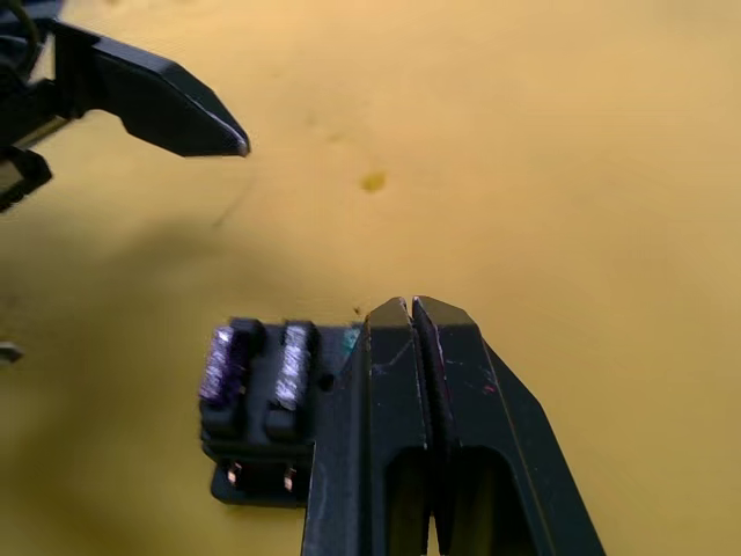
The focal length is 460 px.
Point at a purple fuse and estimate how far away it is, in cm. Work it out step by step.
Pixel: (220, 385)
Edges: (215, 405), (233, 332)
Apparent size = sqrt((233 - 215)**2 + (405 - 332)**2) = 75 px
Actual size ~ 2.0 cm
Depth = focal length * actual size / apparent size = 460 * 2.0 / 75 = 12.3 cm
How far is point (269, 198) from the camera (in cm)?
19.3
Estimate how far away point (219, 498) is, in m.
0.12
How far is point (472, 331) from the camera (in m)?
0.08
